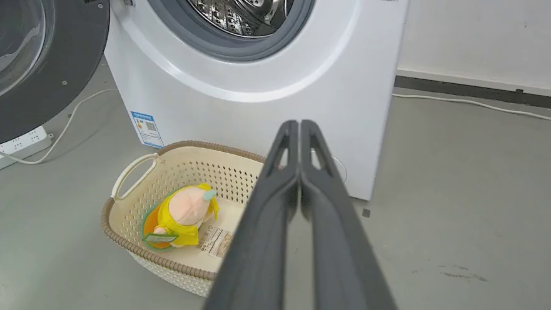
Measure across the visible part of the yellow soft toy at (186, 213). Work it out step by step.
True size ≈ 7.9 cm
Endpoints: (165, 197), (201, 224)
Size in pixels = sqrt((201 - 165)^2 + (224 - 197)^2) = 45 px
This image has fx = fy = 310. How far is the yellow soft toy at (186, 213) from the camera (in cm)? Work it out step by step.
Depth = focal length * true size / size in pixels = 310 * 7.9 / 45 = 54.4 cm
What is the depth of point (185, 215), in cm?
52.3
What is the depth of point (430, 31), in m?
0.94
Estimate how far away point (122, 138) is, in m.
0.90
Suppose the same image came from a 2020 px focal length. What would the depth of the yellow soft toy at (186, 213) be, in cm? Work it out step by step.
Depth = focal length * true size / size in pixels = 2020 * 7.9 / 45 = 354.6 cm
